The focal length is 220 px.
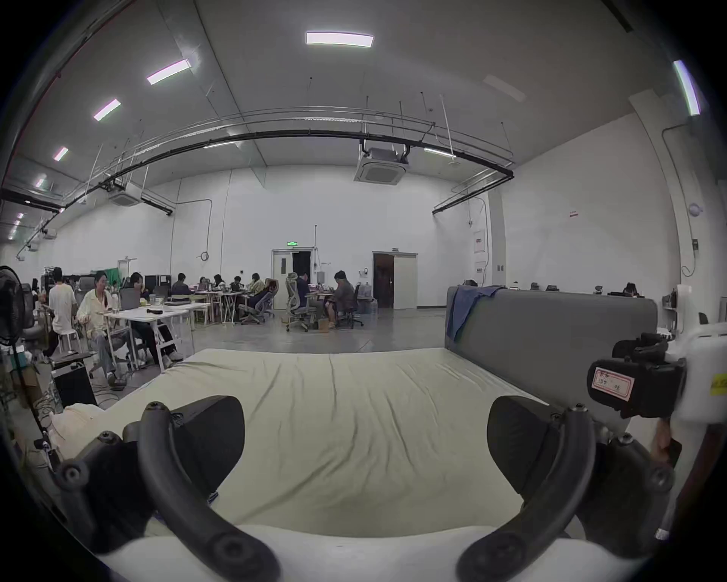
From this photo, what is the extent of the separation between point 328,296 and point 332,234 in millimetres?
3334

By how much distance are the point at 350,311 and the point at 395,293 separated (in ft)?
10.957

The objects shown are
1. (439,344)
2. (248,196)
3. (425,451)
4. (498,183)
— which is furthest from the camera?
(248,196)

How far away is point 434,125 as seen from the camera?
3.499 meters

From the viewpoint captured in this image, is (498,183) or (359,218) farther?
(359,218)

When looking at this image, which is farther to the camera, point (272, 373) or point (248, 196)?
point (248, 196)

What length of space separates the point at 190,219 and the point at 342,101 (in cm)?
682.4

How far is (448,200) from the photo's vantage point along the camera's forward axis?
7.576m

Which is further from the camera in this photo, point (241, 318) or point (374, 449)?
point (241, 318)

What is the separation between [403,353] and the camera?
5.215 feet

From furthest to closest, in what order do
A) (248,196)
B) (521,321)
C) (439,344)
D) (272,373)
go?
(248,196), (439,344), (272,373), (521,321)

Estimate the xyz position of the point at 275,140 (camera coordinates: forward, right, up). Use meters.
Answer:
(5.195, -2.718, 4.629)

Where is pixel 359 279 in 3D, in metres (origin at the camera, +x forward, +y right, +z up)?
(7.518, -0.139, 0.408)

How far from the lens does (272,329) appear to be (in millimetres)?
4348

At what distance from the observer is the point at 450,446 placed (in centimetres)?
56.4

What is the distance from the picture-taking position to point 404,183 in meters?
7.612

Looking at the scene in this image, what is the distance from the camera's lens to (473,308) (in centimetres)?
129.2

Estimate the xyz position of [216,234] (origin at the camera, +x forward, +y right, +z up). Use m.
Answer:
(6.490, -5.355, 2.062)

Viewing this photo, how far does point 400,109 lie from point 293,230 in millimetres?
5072

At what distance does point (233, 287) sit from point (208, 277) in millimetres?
2882

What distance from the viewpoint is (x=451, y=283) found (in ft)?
26.749

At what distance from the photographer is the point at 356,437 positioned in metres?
0.642

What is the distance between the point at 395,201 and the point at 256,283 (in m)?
5.688
